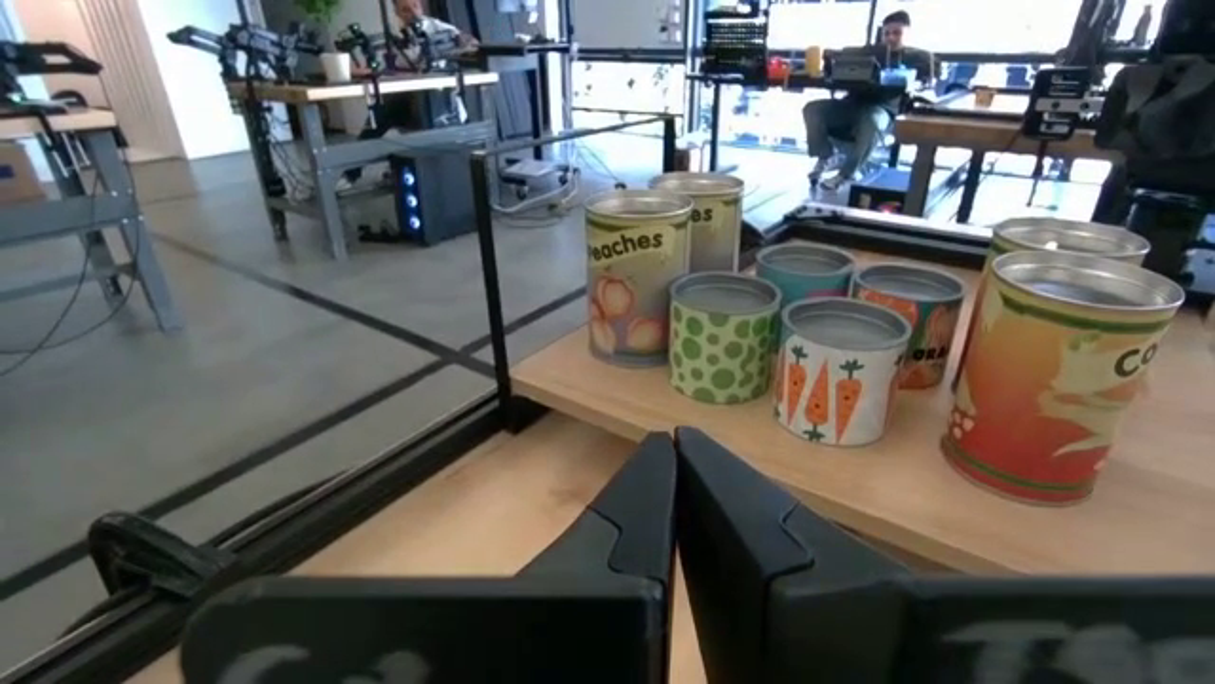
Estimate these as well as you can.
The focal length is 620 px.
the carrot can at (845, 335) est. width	0.059 meters
